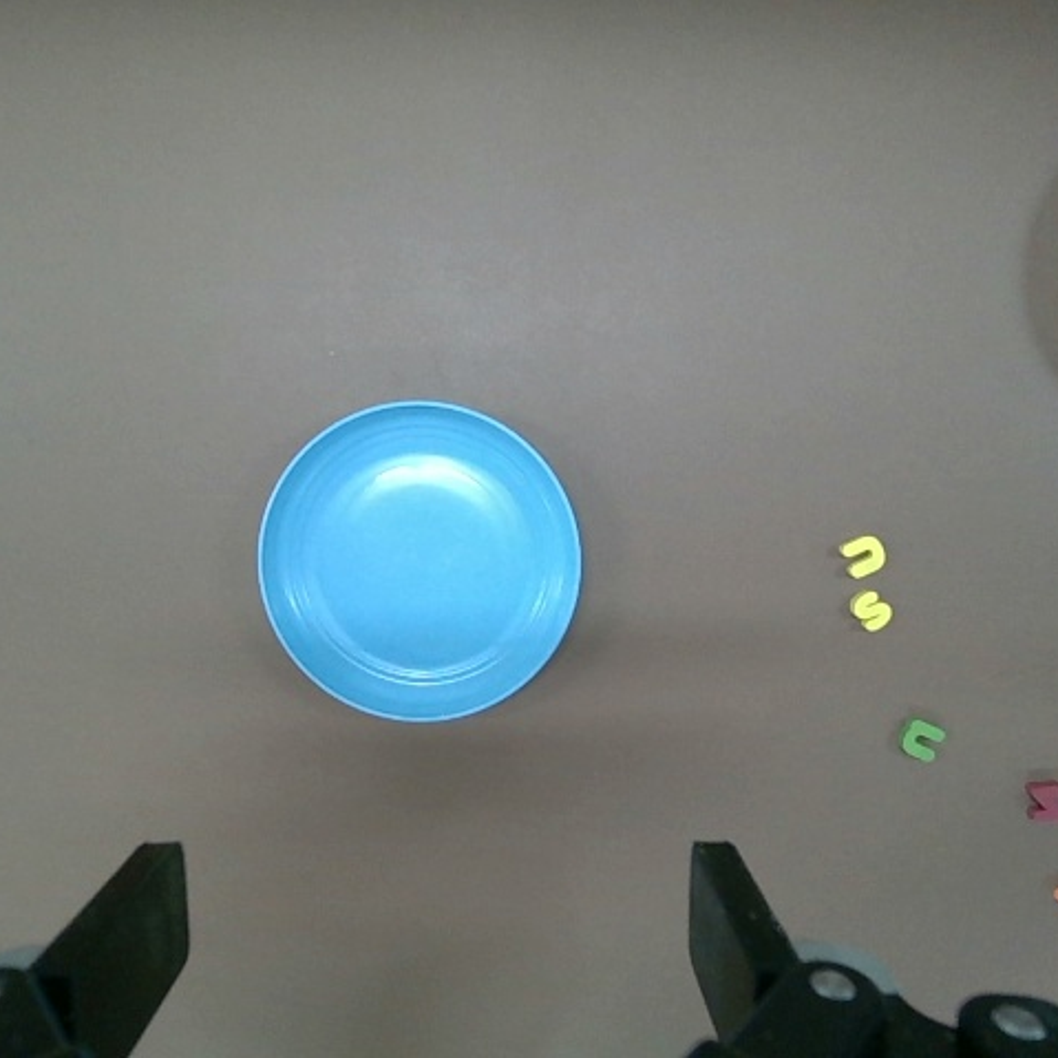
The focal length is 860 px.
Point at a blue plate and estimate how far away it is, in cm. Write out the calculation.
Pixel: (422, 544)
Opposite edges: (259, 562), (579, 562)
Apparent size = 579 - 259 = 320 px
True size ≈ 19.7 cm
Depth = focal length * true size / apparent size = 860 * 19.7 / 320 = 52.9 cm
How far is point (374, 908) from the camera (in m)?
0.571
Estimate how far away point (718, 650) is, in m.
0.551
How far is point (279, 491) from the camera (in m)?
0.522
